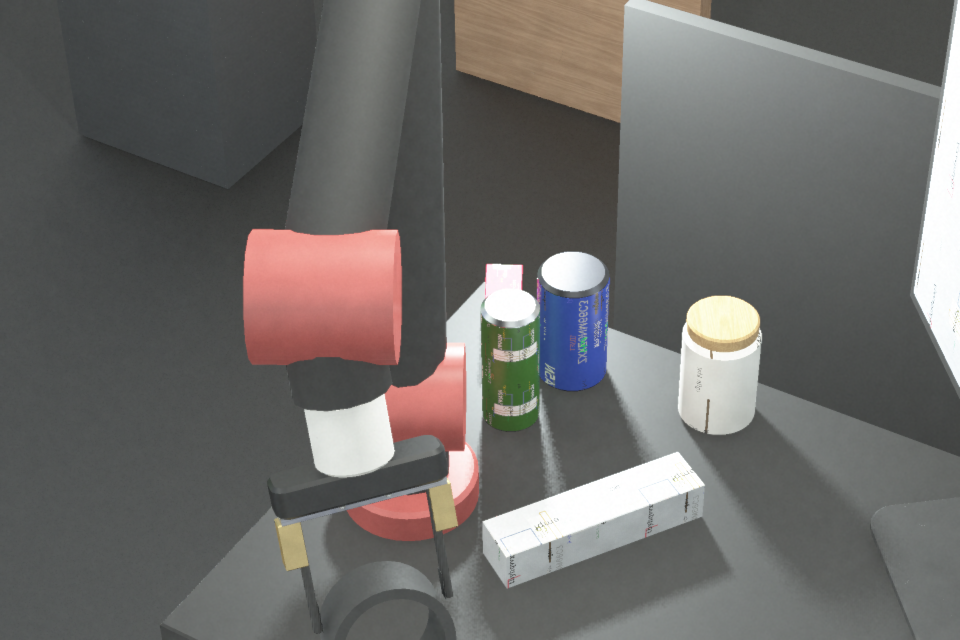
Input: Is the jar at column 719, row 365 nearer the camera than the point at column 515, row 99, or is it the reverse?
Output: the jar at column 719, row 365
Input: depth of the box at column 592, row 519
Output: It's about 180 centimeters away.
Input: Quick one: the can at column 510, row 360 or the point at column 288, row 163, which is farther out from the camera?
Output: The point at column 288, row 163 is the farther one.
